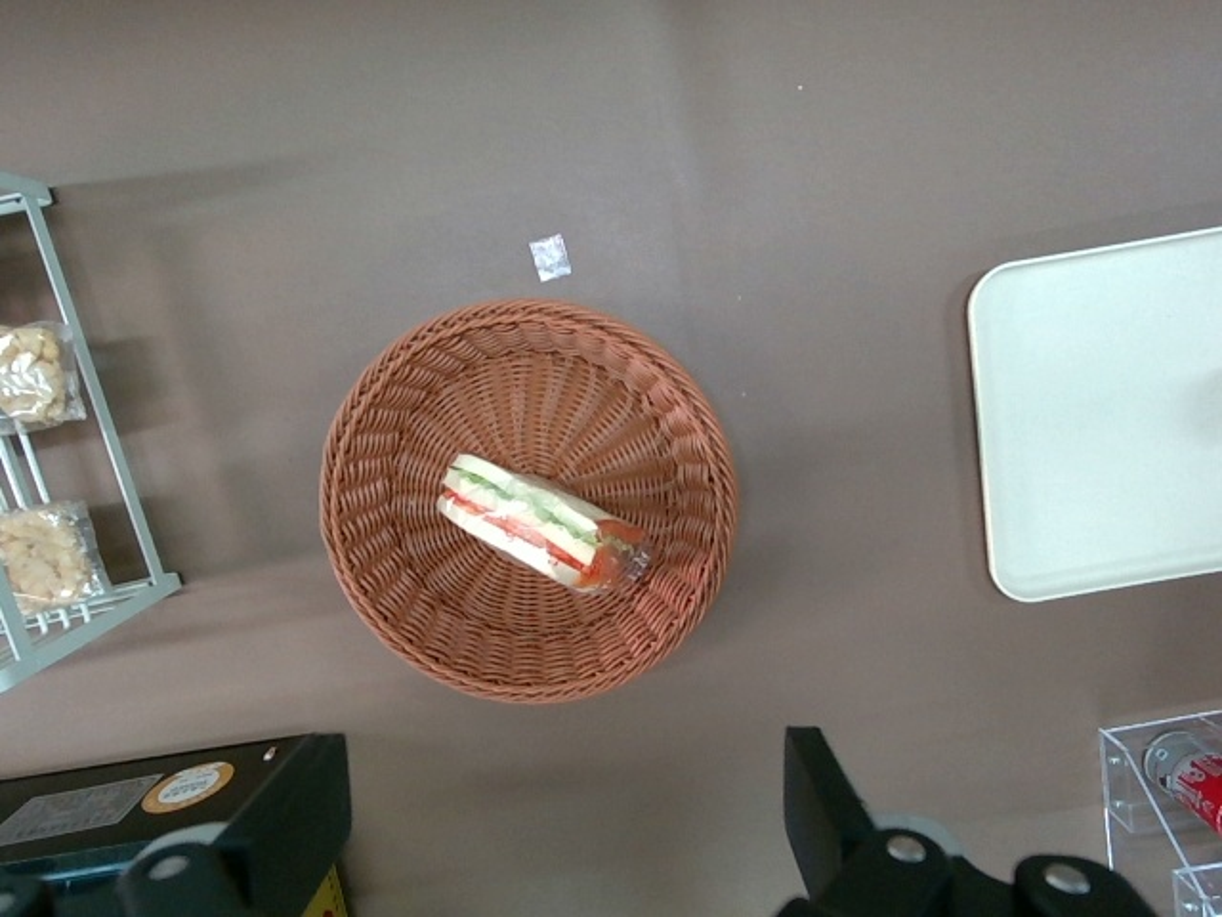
Can you see a sandwich? Return a boolean. True
Estimate the woven bowl located at (384, 575)'s real width, not how big it looks in the image. [m] Number only. Don't guess: give 'n/a' if it isn't shown. 0.297
